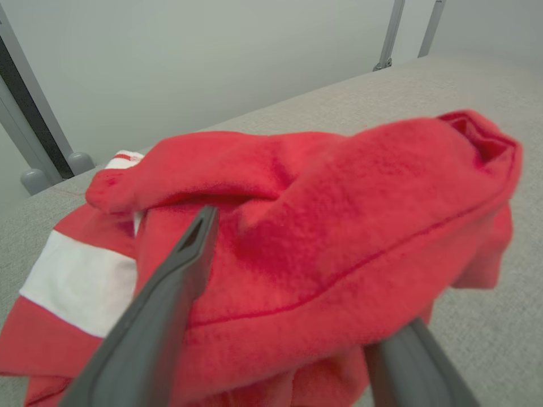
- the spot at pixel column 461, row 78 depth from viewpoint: 0.48 m
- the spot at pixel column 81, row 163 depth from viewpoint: 0.52 m
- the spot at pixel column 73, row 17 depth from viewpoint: 0.40 m
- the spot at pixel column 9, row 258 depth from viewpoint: 0.24 m
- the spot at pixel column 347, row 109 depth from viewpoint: 0.39 m
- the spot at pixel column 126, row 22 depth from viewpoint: 0.45 m
